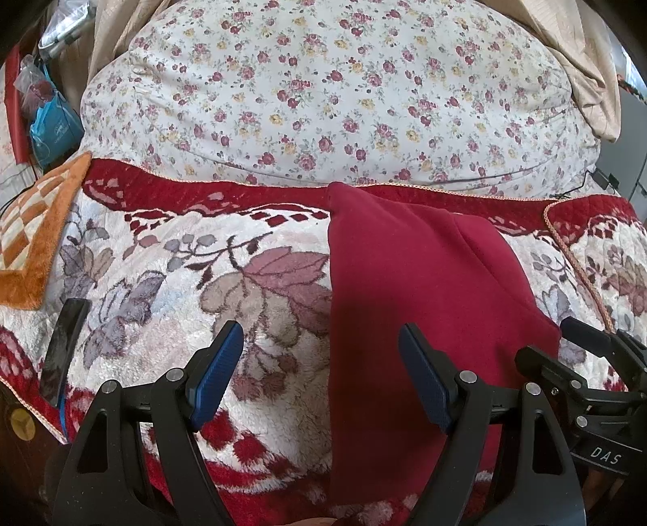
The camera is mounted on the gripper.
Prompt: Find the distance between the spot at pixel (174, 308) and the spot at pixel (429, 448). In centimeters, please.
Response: 24.9 cm

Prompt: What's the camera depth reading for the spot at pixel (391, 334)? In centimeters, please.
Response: 14.4 cm

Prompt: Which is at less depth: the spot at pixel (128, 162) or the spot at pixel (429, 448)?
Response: the spot at pixel (429, 448)

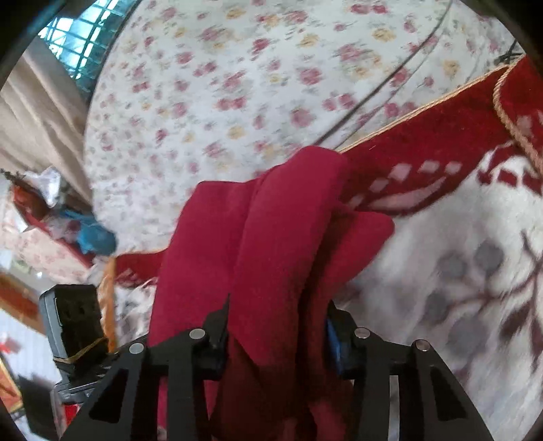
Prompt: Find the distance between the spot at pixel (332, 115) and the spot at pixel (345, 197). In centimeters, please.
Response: 11.2 cm

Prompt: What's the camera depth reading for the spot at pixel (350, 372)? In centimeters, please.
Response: 6.9 cm

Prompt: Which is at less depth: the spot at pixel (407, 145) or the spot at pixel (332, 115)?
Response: the spot at pixel (407, 145)

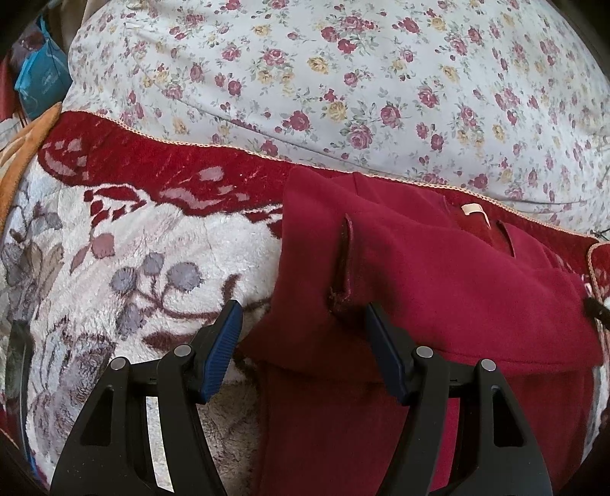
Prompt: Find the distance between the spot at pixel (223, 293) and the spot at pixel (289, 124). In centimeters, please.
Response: 21.5 cm

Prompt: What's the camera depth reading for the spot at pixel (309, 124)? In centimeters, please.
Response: 25.2 cm

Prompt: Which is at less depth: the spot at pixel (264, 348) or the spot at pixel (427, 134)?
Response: the spot at pixel (264, 348)

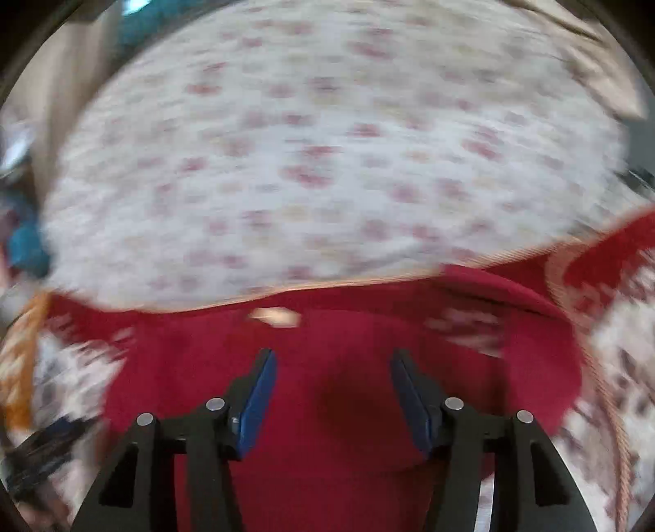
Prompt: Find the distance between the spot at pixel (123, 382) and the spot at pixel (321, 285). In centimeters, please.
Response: 30.1 cm

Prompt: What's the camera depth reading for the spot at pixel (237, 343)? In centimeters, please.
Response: 27.1 cm

